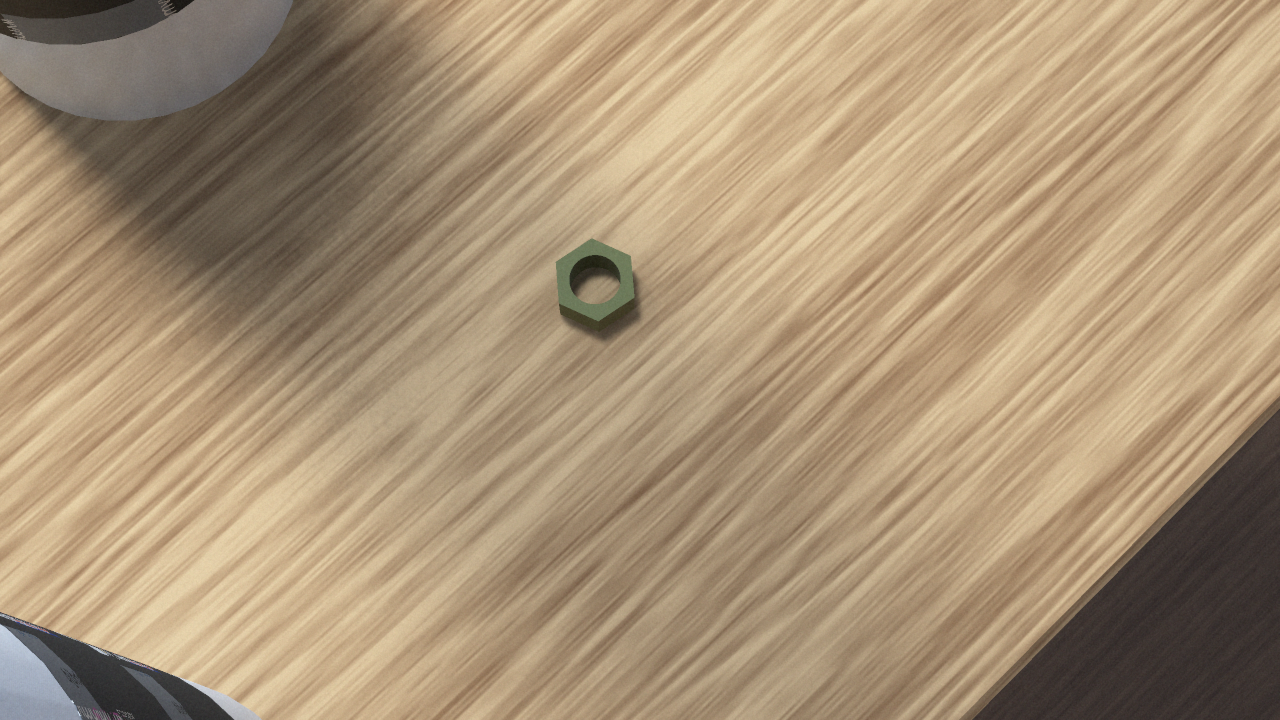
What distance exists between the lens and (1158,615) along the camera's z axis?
1.087 m

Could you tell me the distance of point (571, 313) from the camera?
1.267 feet

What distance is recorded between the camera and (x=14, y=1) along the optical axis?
1.135 feet

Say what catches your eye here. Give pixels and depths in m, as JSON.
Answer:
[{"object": "nut", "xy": [592, 259], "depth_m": 0.389}]

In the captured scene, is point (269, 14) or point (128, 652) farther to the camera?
point (269, 14)

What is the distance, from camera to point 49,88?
15.36 inches

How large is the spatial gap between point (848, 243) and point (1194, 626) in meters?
0.769

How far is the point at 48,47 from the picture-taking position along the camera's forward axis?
14.42 inches

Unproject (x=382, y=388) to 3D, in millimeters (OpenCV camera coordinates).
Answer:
(-55, 6, 387)

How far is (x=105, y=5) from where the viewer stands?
35.1 centimetres

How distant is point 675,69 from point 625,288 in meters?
0.056

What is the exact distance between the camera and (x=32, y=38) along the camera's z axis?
363 millimetres

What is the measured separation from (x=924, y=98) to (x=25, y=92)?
0.656 ft

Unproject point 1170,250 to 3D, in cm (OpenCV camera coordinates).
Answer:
(11.5, -2.4, 39.5)

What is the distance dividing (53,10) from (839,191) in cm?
16.7

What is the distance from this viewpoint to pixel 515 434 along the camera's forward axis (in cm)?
38.5

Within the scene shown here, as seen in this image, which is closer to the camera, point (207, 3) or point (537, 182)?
point (207, 3)
